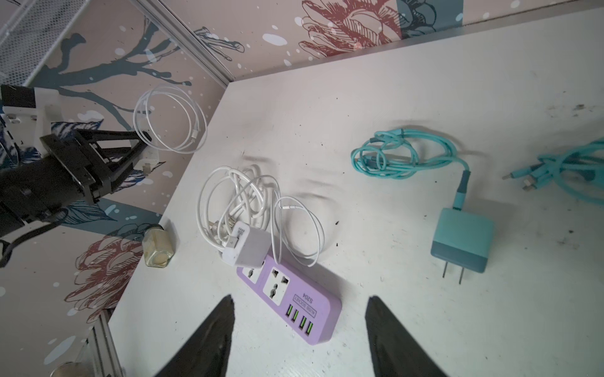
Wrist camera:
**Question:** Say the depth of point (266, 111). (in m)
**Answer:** 0.496 meters

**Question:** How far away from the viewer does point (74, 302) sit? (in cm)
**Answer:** 53.8 centimeters

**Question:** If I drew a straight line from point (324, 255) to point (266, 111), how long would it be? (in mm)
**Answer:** 345 millimeters

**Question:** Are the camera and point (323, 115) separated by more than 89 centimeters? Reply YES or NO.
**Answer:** NO

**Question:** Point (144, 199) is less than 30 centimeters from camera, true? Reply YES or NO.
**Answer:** NO

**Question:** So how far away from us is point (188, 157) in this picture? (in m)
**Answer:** 0.686 meters

